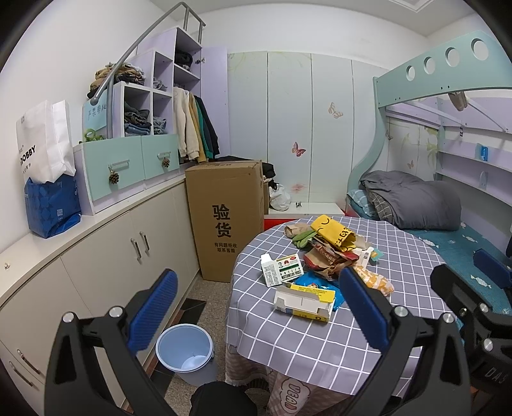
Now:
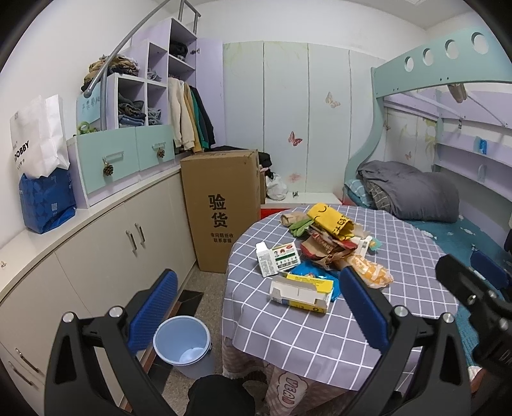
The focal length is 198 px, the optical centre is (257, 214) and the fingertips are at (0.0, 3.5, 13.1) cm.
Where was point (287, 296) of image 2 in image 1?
[291, 305]
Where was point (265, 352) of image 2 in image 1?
[268, 359]
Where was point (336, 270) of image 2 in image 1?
[338, 280]
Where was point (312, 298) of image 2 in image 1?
[315, 308]
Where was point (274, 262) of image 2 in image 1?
[278, 272]
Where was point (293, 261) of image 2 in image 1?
[297, 272]
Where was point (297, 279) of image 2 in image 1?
[301, 289]
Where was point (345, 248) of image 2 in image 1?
[347, 259]
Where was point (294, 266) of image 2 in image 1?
[298, 277]
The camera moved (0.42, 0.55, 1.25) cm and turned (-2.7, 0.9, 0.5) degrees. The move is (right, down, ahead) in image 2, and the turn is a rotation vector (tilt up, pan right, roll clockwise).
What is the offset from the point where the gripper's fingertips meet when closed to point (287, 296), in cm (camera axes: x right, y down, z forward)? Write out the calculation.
Same point in image 1: (291, 305)
Lens distortion: small
With the camera's turn undone = (291, 305) rotated by (2.7, -0.9, -0.5) degrees = (288, 293)
Parallax in y = 293 - 296 = -3 px, too small to triangulate
Depth ≈ 28.0 cm
Right of the camera ≈ 4.6 cm
Down from the camera ≈ 12.5 cm
From the fingertips = (right, down, depth) - fingertips = (4.6, 12.5, 28.0) - (0.0, 3.5, 13.1) = (4.6, 9.0, 14.9) cm
Would the fingertips close on that exact spot? no
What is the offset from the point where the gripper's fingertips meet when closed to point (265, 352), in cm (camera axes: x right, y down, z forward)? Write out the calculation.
Same point in image 1: (268, 359)
Lens distortion: too large to triangulate
Depth ≈ 23.3 cm
Right of the camera ≈ 1.1 cm
Down from the camera ≈ 20.0 cm
From the fingertips = (right, down, depth) - fingertips = (1.1, 20.0, 23.3) - (0.0, 3.5, 13.1) = (1.1, 16.5, 10.2) cm
Would the fingertips close on that exact spot? no
